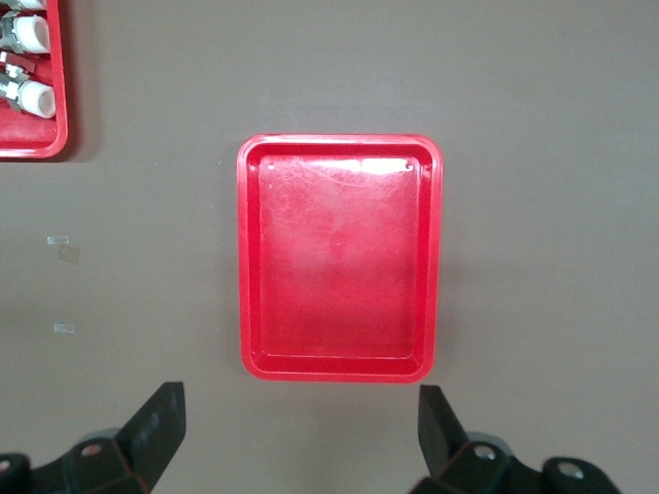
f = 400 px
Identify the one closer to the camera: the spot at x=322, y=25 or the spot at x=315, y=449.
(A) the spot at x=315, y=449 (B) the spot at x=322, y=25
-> B
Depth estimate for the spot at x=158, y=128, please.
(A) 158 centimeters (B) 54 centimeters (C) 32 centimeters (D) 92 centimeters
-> B
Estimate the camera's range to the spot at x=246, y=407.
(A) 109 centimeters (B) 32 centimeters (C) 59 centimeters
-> C
